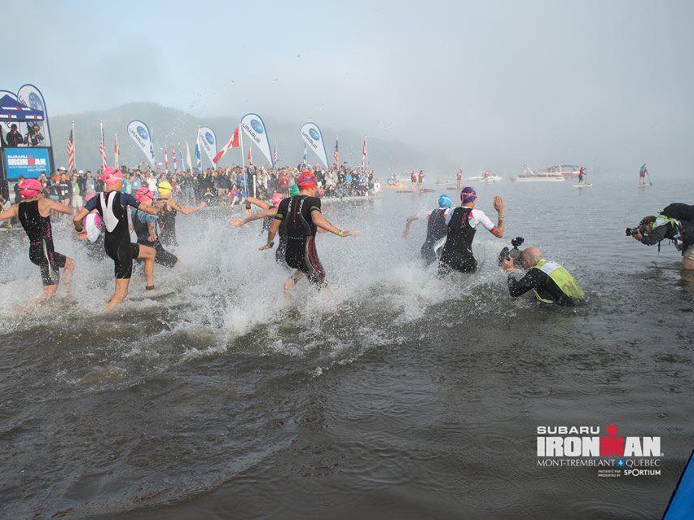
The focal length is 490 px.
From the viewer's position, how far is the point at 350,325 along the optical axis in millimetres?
6229

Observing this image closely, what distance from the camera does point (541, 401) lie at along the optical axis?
4.12 metres

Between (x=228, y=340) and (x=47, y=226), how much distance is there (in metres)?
3.59

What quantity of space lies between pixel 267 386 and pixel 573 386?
2778 mm

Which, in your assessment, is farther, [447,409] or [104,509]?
[447,409]

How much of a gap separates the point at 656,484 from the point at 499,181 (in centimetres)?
7974

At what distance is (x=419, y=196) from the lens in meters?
37.7

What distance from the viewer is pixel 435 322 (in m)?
6.35

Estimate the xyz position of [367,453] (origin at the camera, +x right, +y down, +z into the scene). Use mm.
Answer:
(145, 1360, 3406)

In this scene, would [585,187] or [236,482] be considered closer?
[236,482]

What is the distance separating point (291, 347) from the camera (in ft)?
17.9

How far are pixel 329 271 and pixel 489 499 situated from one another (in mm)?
6795

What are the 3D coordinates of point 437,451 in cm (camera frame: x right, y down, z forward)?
(64, 134, 342)

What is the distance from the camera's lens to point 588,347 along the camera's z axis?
5431mm

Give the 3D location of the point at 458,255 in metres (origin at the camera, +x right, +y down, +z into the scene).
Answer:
(1.69, -0.07, 7.42)

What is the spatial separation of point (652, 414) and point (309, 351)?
125 inches

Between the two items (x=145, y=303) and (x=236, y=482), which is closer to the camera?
(x=236, y=482)

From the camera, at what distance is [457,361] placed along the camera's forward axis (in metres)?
5.08

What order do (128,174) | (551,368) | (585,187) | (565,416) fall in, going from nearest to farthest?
1. (565,416)
2. (551,368)
3. (128,174)
4. (585,187)

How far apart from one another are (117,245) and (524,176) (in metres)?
75.8

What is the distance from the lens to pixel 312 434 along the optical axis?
12.1 feet

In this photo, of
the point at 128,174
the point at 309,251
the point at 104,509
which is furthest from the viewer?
the point at 128,174

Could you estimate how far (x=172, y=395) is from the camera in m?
4.32
